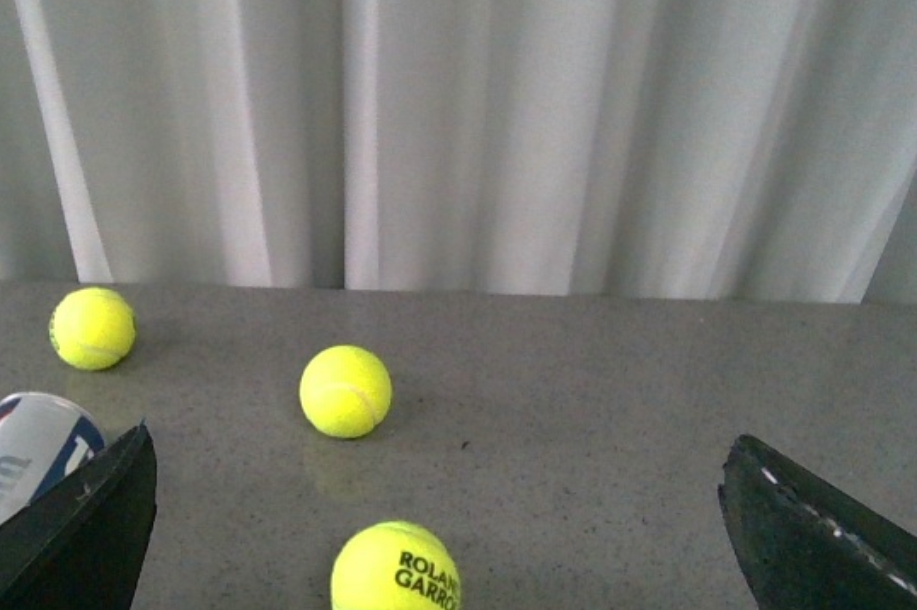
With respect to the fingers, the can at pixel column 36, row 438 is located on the left.
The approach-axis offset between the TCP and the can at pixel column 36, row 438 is 233 mm.
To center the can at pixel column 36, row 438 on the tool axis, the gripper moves 211 mm to the left and 208 mm down.
